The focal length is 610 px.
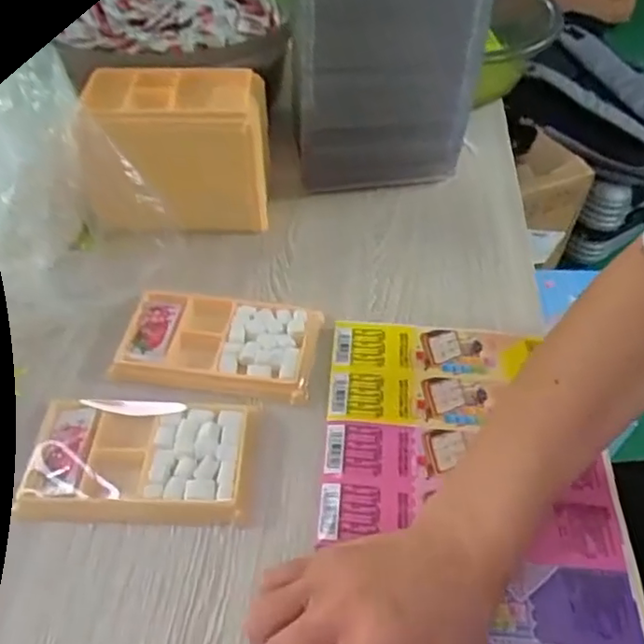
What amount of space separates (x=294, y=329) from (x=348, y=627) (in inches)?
8.58

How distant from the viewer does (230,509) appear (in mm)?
353

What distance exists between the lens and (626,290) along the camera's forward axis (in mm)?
346

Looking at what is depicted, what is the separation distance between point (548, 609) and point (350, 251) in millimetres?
348

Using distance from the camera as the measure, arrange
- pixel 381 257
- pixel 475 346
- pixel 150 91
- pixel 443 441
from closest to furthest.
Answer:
1. pixel 443 441
2. pixel 475 346
3. pixel 150 91
4. pixel 381 257

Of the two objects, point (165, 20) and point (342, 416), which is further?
point (165, 20)

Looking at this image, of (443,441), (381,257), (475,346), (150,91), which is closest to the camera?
(443,441)

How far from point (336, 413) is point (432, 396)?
65mm

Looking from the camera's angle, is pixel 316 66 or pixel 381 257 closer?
pixel 316 66

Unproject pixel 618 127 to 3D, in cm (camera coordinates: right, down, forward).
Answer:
(63.9, -41.9, 132.1)

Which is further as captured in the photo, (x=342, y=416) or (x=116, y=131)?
(x=116, y=131)

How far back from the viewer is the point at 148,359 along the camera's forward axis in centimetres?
42.4

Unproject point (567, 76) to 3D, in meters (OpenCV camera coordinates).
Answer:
(0.529, -0.529, 1.318)

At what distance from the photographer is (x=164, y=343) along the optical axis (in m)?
0.433

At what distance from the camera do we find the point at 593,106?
1357 mm

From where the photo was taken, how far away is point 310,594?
27.9 cm

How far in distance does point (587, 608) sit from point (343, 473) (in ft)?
0.481

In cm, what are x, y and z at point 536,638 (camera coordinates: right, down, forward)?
(10.9, 16.1, 31.1)

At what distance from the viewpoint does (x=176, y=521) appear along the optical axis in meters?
0.353

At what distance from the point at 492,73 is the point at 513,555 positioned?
468 millimetres

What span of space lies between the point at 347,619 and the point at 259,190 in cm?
33.6

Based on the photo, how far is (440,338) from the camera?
0.436 m

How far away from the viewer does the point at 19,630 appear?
31.6 cm
